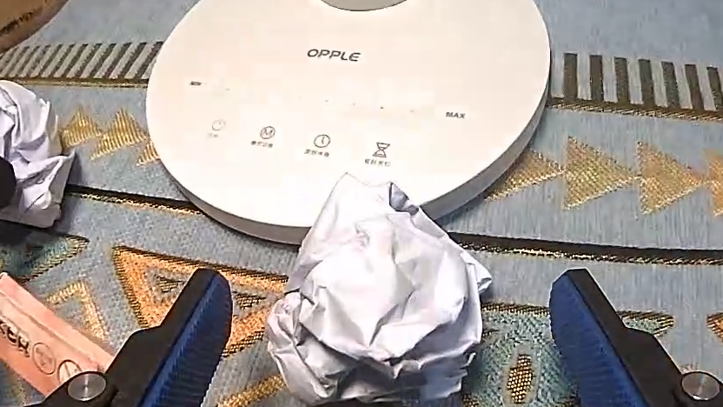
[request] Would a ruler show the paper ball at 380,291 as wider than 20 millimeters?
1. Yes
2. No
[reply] 1
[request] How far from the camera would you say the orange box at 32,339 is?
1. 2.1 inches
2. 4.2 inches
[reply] 2
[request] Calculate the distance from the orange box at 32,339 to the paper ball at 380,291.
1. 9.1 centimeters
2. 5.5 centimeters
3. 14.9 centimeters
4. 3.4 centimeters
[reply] 1
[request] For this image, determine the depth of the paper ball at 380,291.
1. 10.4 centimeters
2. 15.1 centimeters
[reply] 1
